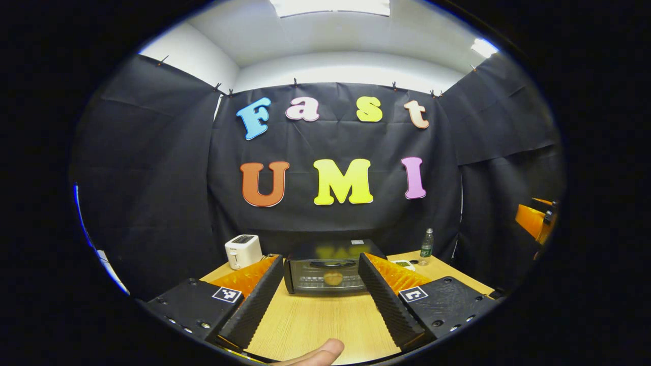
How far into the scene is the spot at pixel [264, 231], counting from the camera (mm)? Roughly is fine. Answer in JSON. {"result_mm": 843}
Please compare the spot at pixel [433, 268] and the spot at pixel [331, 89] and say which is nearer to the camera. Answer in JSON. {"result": "spot at pixel [433, 268]"}
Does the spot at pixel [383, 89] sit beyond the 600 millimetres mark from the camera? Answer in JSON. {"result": true}
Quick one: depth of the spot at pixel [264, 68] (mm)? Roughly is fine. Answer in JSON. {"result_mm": 1107}
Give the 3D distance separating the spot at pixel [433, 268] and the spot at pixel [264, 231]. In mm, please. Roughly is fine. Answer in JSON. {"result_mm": 895}
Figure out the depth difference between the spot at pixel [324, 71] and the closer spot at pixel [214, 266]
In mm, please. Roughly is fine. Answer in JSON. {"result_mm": 334}
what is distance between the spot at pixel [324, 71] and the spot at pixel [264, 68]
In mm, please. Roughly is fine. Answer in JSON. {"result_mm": 614}
